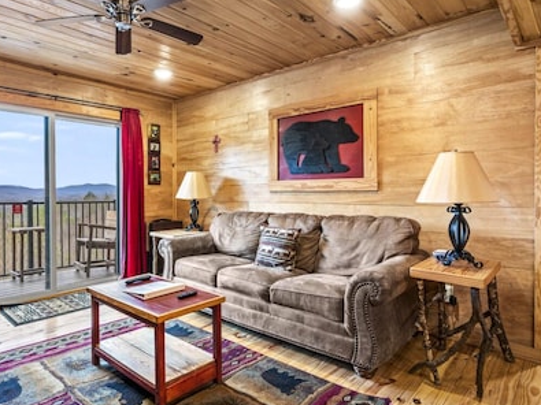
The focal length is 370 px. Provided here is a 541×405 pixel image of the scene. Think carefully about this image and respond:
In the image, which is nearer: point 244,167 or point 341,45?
point 341,45

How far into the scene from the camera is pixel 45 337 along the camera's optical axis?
2708 millimetres

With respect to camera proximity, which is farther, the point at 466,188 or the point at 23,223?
the point at 23,223

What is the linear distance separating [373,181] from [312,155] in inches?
25.1

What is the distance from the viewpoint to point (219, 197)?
4548mm

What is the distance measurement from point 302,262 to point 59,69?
313cm

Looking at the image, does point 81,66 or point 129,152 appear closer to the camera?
point 81,66

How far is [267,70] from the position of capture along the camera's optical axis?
158 inches

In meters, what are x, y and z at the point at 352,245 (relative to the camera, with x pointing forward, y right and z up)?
(3.23, 0.64, -0.35)

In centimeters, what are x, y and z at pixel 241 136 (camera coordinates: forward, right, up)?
(433, -36, 77)

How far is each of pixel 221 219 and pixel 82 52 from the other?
2176 millimetres

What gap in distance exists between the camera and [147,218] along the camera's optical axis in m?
4.65

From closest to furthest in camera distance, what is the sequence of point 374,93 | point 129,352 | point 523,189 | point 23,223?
point 129,352, point 523,189, point 374,93, point 23,223

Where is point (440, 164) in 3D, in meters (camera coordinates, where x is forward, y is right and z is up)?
(2.61, 1.04, 0.24)

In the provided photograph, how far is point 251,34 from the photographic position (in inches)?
121

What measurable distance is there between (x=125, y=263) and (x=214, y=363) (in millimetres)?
2554

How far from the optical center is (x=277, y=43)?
10.8ft

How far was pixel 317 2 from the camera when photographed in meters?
2.61

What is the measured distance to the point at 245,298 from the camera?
2953mm

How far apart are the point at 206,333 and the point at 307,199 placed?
165cm

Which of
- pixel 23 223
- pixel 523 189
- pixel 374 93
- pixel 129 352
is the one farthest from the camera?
pixel 23 223

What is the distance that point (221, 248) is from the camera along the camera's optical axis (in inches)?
156

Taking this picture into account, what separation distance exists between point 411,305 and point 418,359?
1.15 ft
